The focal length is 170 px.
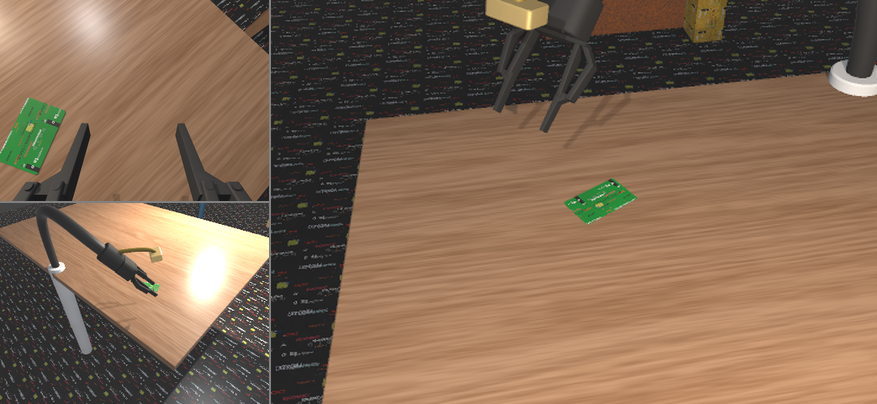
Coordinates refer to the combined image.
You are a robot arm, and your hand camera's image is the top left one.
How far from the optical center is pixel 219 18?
0.870 ft

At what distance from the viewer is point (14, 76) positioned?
0.751 ft

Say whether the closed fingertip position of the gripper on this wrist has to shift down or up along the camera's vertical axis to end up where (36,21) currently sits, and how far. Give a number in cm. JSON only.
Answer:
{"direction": "up", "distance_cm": 14.0}

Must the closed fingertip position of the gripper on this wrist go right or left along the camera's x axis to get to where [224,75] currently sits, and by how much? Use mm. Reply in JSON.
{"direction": "right", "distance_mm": 134}

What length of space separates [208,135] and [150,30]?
174mm

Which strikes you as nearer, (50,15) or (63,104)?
(63,104)

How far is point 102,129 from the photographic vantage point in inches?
8.80

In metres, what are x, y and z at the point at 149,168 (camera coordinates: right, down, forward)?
(0.020, 0.088, 0.218)

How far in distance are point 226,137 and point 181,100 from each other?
0.263 ft

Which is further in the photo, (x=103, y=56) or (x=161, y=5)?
(x=161, y=5)

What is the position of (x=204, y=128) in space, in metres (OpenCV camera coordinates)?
(0.097, 0.038, 0.232)

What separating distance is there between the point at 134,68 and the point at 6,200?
230 millimetres

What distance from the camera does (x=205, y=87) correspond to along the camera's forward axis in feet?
0.797

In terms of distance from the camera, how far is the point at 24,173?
208 mm

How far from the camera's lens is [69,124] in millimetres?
222

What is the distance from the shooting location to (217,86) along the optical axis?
0.244m

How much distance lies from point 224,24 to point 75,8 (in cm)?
23.2

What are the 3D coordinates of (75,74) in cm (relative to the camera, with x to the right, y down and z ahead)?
(-8.2, -3.6, 23.5)

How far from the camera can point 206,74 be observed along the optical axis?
0.809 feet

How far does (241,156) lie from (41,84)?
29.0cm

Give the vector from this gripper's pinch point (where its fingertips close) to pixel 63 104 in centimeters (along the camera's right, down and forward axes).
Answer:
(-9.5, -2.0, 8.6)

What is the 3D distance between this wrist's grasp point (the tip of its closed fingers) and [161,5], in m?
0.217

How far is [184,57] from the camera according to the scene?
249 mm

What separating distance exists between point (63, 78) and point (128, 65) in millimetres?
93
